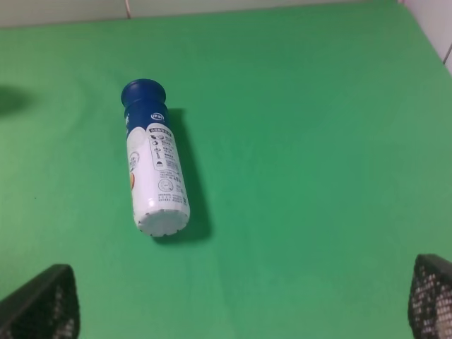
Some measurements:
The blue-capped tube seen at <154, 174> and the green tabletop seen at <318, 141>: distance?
7.9 in
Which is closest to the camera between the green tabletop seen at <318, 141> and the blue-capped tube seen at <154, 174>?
the blue-capped tube
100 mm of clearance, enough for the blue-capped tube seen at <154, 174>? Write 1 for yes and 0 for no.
1
